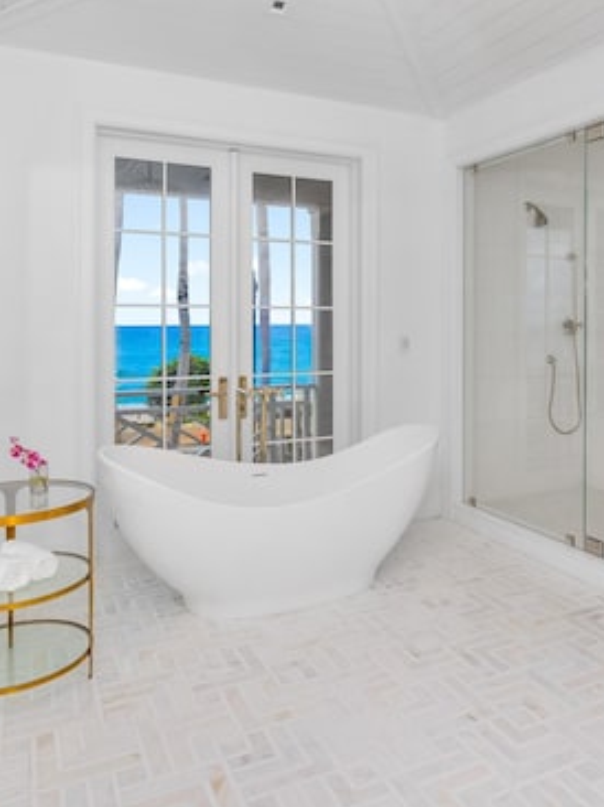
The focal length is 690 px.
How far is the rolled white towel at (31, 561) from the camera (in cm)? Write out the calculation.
Opposite edges: (12, 539), (52, 577)
Actual size ≈ 17.7 cm
Size in the image = √((52 − 12)² + (577 − 539)²) = 55 px
Distance from the camera = focal length × actual size ÷ size in the image = 690 × 17.7 ÷ 55 = 222.1 cm
